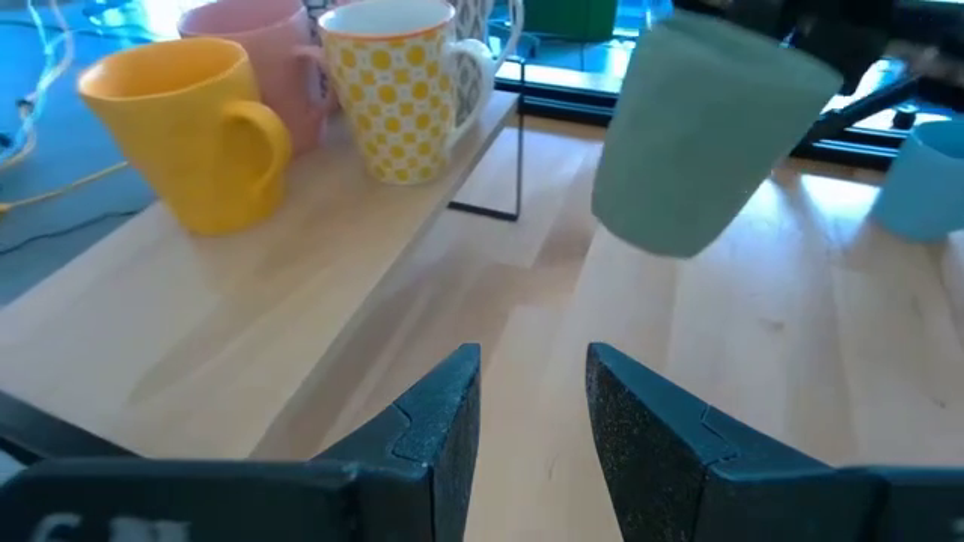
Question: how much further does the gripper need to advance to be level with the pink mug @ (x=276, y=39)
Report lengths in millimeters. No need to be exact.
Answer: 265mm

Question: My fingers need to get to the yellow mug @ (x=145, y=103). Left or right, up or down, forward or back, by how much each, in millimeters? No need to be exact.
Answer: left 188mm, up 54mm, forward 169mm

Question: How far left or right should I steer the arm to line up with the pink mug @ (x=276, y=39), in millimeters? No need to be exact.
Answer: left 153mm

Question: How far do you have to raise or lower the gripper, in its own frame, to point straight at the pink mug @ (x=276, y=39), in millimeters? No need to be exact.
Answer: up 94mm

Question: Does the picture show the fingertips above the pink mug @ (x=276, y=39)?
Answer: no

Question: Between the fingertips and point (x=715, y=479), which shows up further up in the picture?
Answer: the fingertips

